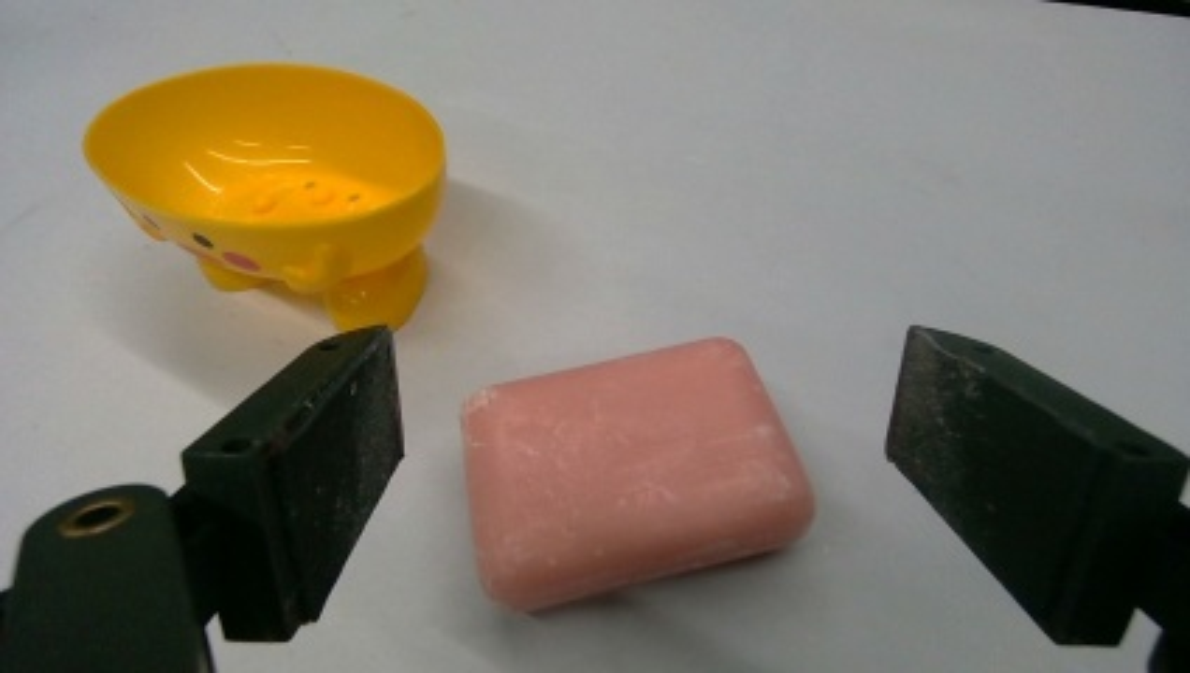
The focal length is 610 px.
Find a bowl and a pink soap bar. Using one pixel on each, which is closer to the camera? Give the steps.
Bowl: at (270, 161), depth ≈ 22.0 cm
Pink soap bar: at (638, 483), depth ≈ 13.6 cm
Comparison: 13.6 < 22.0
Closer to the camera: pink soap bar
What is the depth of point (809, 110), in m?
0.269
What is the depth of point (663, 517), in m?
0.132
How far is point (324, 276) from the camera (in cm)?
17.1
